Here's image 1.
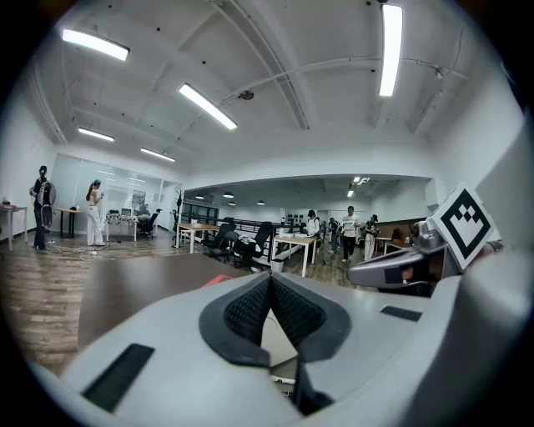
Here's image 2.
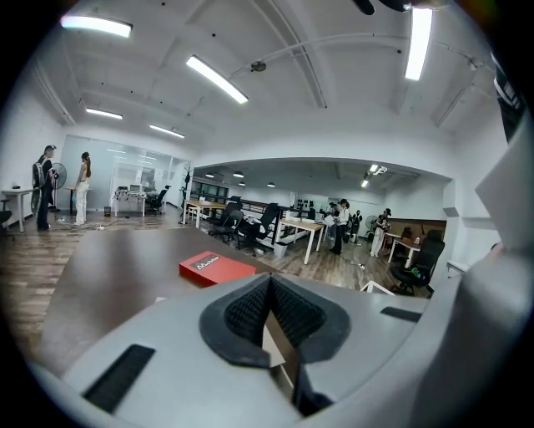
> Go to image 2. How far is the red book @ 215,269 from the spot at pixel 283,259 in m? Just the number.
2.15
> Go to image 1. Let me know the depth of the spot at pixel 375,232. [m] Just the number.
3.35
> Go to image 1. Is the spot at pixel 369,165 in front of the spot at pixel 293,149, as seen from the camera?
Yes
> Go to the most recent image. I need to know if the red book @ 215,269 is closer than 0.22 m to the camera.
No
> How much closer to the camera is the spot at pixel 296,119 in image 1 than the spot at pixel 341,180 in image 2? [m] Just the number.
2.18
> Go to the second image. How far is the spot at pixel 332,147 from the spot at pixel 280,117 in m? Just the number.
1.50
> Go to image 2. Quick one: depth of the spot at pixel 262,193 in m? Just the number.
4.84
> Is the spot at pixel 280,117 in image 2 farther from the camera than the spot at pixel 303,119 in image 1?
Yes
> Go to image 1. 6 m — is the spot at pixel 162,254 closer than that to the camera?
Yes
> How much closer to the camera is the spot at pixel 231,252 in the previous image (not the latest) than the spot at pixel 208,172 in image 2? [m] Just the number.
2.32
